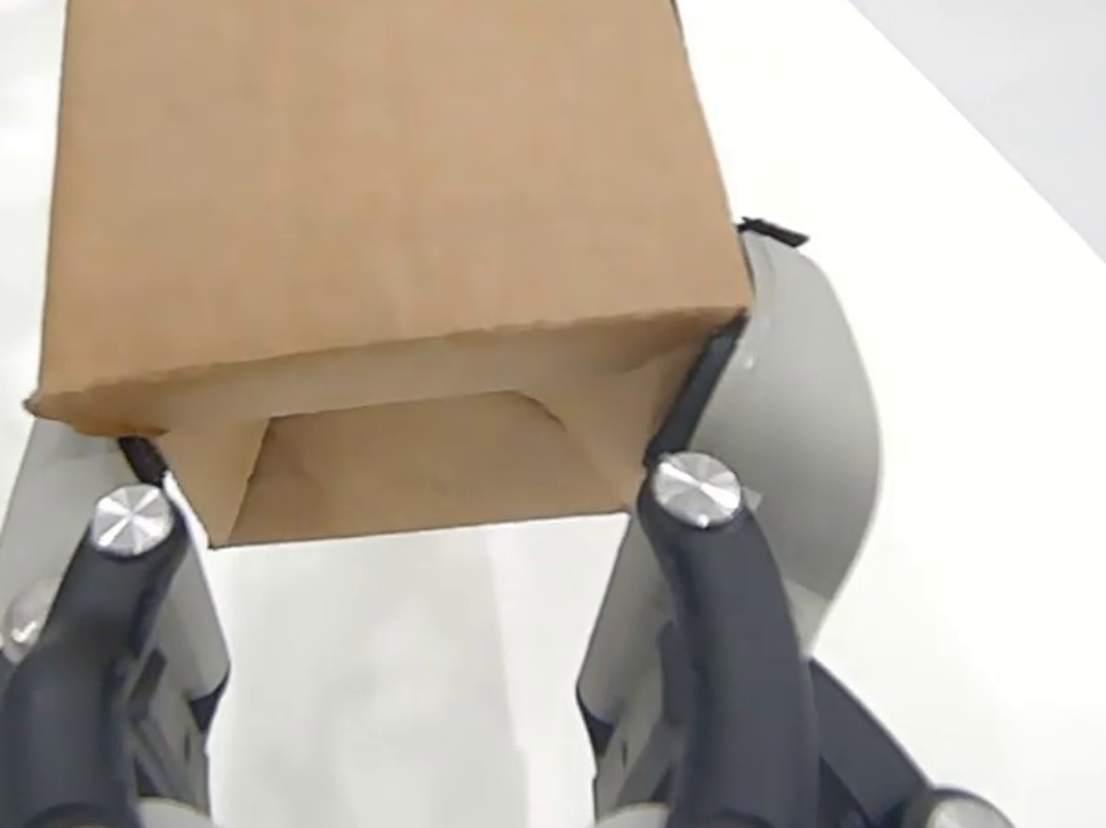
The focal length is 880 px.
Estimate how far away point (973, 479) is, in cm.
33.1
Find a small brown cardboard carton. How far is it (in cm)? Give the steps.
Pixel: (392, 234)
Endpoints: (53, 188), (704, 125)
Apparent size = √((704 − 53)² + (188 − 125)²) = 654 px
Actual size ≈ 7.3 cm
Depth = focal length × actual size / apparent size = 880 × 7.3 / 654 = 9.8 cm
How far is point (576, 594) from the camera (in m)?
0.309
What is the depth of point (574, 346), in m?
0.090
